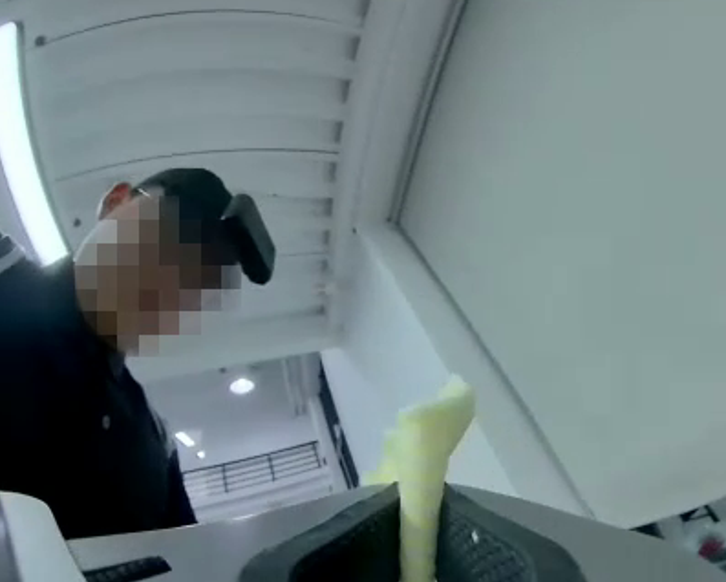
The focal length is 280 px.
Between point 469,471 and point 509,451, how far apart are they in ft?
0.73

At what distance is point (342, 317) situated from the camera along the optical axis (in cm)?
230.2

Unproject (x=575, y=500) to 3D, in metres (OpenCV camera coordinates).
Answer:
(0.656, 0.644, 0.548)

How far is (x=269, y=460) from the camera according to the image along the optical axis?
6.13 metres

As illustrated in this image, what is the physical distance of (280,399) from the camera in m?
6.66

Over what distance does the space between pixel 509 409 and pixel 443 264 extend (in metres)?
0.72

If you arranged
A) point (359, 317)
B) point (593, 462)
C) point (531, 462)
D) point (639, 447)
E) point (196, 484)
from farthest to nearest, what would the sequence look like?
1. point (196, 484)
2. point (359, 317)
3. point (531, 462)
4. point (593, 462)
5. point (639, 447)

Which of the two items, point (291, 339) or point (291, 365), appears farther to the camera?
point (291, 365)

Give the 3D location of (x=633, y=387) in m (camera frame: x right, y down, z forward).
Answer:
(0.663, 0.209, 0.456)

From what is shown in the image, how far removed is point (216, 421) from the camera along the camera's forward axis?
20.282 ft

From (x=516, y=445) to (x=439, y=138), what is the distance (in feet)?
4.37

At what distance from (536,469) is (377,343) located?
108.2 centimetres

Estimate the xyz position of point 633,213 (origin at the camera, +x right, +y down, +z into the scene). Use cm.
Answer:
(61.6, -22.2, 47.3)

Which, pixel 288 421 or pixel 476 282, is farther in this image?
pixel 288 421

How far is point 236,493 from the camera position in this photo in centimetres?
544.7

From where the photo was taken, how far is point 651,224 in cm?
43.2

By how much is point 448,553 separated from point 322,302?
2385mm

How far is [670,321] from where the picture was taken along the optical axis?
38.7 centimetres

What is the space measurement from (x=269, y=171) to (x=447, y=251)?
1131 millimetres

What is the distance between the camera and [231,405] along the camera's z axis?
241.73 inches

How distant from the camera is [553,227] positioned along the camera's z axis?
70.7cm

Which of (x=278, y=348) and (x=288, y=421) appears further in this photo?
(x=288, y=421)

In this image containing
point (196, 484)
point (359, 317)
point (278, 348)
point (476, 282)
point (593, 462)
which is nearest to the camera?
point (593, 462)
